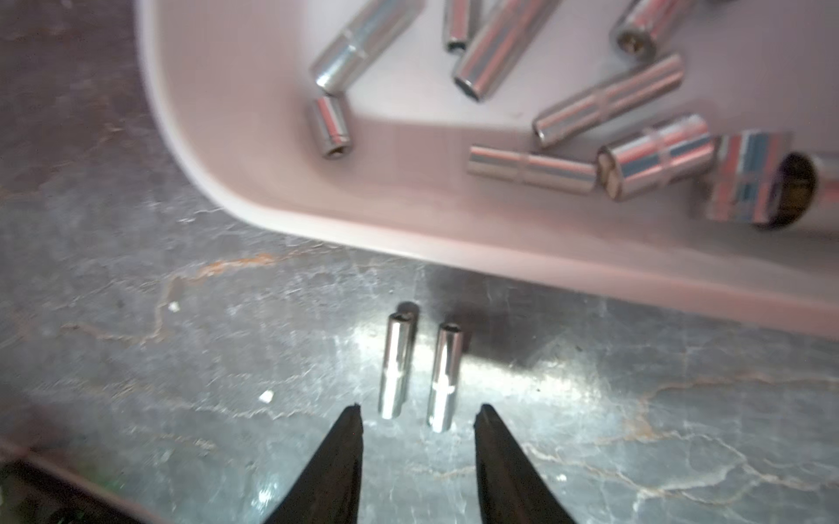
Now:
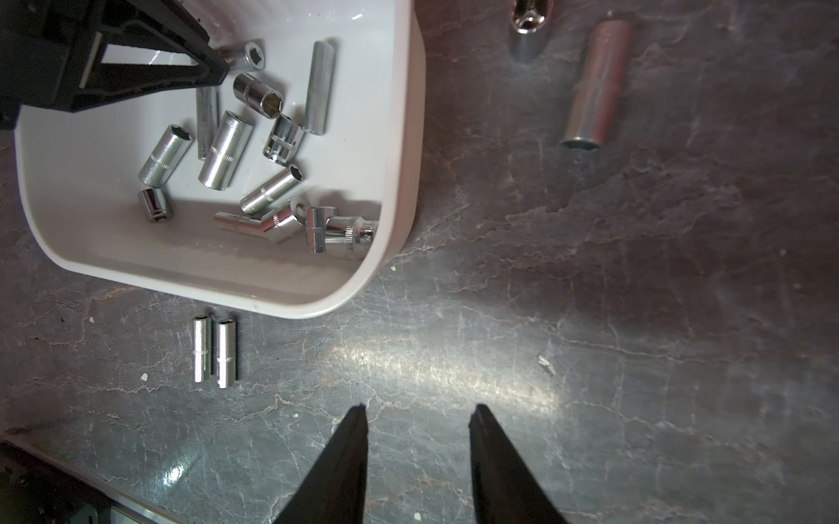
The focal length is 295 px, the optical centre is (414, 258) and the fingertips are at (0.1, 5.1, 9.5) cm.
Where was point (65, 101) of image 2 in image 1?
out of view
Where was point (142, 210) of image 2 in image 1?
[310, 133]
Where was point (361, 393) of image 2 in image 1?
[711, 457]
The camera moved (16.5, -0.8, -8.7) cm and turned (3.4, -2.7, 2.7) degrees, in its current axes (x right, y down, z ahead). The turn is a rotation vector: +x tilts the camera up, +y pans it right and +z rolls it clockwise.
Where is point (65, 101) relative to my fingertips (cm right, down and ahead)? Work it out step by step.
In image 1: out of view, so can't triangulate
Estimated depth ≈ 13.9 cm
Right of the camera ≈ -16.5 cm
Down from the camera ≈ -6.9 cm
From the fingertips = (right, down, depth) - fingertips = (-16.5, -6.9, 13.9) - (0.1, 5.1, 9.5) = (-16.6, -12.0, 4.4) cm
Between the fingers? no
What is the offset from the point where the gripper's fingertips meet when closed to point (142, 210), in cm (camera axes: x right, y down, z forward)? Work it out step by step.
In image 1: (310, 133)
Lens distortion: small
Corrected for the turn = (310, 133) rotated by (-3.4, 2.7, -2.7) degrees = (322, 159)
Disparity in x = 322 - 142 = 180 px
Pixels from centre = 322 - 414 = -92 px
Depth = (focal length · move right - pixels from centre · move ahead) / disparity = (295 · 16.5 - (-92) · (-8.7)) / 180 = (4867.5 - 800.4) / 180 = 4067.1 / 180 = 22.6 cm
Right of the camera ≈ -20.9 cm
Down from the camera ≈ -3.4 cm
From the fingertips = (right, down, depth) - fingertips = (-20.9, -3.4, 22.6) - (0.1, 5.1, 9.5) = (-21.0, -8.5, 13.1) cm
Between the fingers? no
